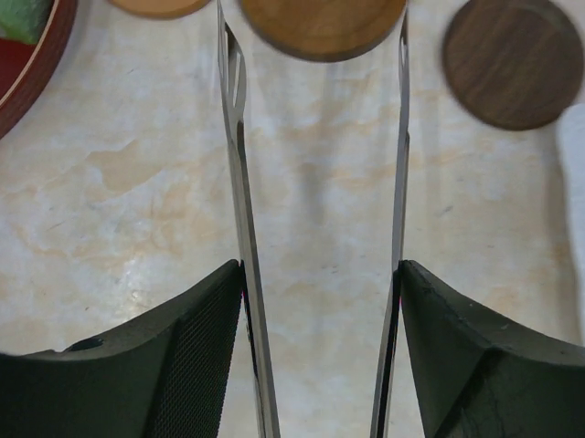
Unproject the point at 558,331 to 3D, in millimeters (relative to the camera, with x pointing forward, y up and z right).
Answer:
(218, -66, 156)

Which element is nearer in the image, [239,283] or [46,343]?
[239,283]

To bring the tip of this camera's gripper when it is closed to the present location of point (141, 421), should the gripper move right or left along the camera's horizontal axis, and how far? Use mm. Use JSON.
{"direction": "left", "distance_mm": 36}

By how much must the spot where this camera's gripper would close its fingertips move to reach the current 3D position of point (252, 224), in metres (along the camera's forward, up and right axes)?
(0.081, 0.016, -0.033)

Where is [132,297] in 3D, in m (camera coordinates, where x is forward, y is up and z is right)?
(0.229, -0.045, -0.090)

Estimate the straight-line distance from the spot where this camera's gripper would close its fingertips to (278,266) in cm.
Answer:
8.1

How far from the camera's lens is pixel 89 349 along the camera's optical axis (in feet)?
0.231

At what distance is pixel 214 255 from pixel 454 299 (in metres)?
0.155

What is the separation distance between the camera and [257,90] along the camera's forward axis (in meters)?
0.238

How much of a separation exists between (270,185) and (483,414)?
0.579ft

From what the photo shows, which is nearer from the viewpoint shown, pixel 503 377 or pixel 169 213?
pixel 503 377

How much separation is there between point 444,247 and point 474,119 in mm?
81

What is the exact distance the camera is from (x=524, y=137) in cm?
23.0

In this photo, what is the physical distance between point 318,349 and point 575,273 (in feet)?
0.521

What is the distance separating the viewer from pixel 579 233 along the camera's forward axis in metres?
0.208

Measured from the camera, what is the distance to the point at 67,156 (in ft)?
0.779

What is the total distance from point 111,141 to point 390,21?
7.04 inches

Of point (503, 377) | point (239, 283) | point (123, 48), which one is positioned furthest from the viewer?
point (123, 48)

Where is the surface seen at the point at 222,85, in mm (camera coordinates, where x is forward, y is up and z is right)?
(239, 80, -41)

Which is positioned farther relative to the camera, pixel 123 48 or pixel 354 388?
pixel 123 48

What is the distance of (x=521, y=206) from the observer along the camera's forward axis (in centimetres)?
22.6

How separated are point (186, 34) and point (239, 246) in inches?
5.23

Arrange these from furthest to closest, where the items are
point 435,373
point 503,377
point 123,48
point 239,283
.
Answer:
1. point 123,48
2. point 239,283
3. point 435,373
4. point 503,377

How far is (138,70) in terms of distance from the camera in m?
0.241

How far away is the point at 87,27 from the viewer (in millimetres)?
245

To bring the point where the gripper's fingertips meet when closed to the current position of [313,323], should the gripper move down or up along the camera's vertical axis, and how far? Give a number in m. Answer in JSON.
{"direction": "down", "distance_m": 0.040}

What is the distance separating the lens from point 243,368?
8.76 inches
